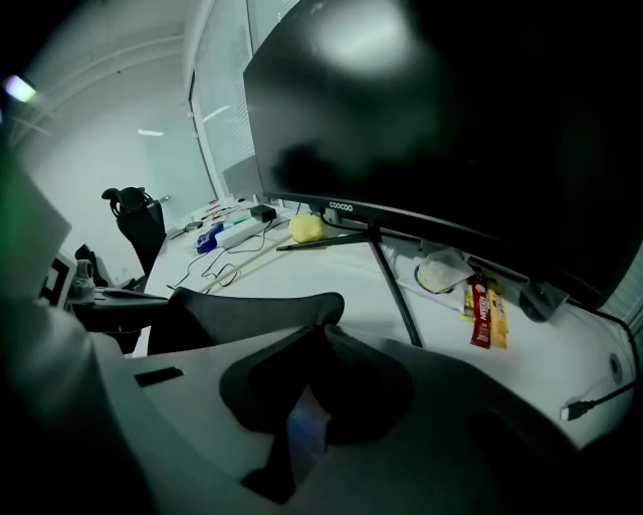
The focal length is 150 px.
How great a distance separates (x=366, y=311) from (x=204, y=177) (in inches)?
115.00

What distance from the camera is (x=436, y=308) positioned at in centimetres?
17.0

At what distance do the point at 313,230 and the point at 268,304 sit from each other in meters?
0.20

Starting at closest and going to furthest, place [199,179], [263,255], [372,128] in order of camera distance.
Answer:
[372,128], [263,255], [199,179]

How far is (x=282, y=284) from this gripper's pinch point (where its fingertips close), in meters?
0.16

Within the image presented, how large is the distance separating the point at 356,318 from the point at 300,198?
8.83 inches

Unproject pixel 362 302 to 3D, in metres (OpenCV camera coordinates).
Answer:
(0.057, 0.065, 0.203)

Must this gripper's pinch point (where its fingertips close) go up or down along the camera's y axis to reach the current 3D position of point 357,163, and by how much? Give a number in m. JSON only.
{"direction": "up", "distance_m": 0.160}

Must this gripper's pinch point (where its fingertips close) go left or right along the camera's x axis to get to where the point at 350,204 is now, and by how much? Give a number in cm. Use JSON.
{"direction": "right", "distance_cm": 4.5}

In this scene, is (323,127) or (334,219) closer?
(323,127)

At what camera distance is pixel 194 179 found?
1.84 m

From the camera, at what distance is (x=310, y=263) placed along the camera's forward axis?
29.0cm

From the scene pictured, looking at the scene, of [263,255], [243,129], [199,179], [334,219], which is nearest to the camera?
[263,255]

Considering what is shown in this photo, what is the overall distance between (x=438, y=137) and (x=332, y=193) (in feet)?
0.49

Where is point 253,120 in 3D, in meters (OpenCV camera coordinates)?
(-0.166, -0.331, 0.279)

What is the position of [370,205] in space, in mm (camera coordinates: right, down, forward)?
(58, -59, 171)

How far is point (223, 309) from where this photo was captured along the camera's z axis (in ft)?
0.50

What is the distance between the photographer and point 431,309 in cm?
17.1

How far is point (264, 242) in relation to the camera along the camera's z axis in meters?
0.39

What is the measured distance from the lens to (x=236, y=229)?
17.30 inches

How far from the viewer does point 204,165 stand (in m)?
1.84

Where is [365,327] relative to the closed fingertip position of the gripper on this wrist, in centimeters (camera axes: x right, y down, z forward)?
(6.0, 3.6, 6.6)

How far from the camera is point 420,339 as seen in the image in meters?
0.14

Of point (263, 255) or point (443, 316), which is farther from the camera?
point (263, 255)

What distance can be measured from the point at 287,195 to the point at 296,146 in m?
0.11

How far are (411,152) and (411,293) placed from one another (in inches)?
7.04

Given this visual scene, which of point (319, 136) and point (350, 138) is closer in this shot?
point (350, 138)
